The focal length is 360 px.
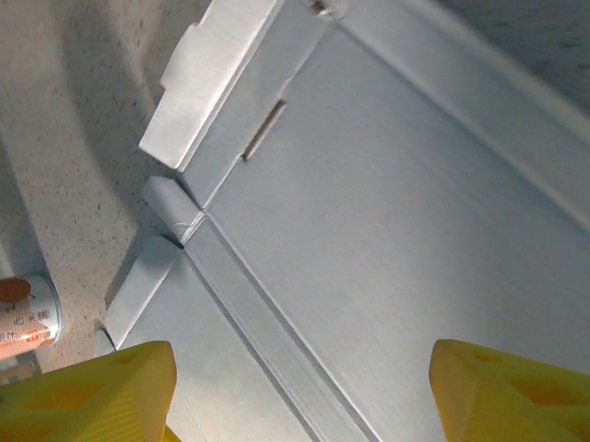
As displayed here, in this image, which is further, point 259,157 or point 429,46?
point 259,157

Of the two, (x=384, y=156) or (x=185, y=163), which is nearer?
(x=384, y=156)

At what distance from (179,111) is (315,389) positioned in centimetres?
18.3

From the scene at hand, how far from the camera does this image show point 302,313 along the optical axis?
195 mm

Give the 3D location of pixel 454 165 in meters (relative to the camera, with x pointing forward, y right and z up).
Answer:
(0.148, 0.065, 0.024)

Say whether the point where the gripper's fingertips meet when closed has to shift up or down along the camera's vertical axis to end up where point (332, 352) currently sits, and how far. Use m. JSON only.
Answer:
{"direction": "down", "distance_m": 0.032}

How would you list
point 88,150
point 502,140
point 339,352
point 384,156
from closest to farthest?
point 502,140, point 384,156, point 339,352, point 88,150

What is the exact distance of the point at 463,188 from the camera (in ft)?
0.482

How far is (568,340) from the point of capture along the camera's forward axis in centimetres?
13.3

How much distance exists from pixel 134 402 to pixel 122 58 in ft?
0.841

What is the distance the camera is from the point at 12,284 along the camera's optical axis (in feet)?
1.067

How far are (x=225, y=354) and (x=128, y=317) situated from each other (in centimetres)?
10.2

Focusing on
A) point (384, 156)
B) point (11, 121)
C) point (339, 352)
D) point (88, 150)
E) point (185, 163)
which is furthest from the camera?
point (11, 121)

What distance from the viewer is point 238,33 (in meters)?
0.199

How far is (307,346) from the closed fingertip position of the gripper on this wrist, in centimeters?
10.7

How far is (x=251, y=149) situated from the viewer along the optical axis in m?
0.202

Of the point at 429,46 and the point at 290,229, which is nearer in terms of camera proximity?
the point at 429,46

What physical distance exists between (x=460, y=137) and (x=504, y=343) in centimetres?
8.5

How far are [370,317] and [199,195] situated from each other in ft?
0.417

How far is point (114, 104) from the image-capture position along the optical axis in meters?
0.265

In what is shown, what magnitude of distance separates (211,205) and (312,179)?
7.3cm

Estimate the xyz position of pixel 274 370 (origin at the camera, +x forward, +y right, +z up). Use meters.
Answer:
(0.209, -0.013, -0.085)

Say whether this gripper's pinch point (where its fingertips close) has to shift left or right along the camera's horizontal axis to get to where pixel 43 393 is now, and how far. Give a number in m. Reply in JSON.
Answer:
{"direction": "left", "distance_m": 0.049}

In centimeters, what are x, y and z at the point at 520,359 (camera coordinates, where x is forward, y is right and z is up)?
(7.6, 4.8, -2.9)

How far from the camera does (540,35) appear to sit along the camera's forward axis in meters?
0.128

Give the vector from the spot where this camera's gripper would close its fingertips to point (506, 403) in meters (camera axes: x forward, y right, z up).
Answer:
(-0.032, 0.035, 0.004)

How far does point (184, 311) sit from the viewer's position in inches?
9.68
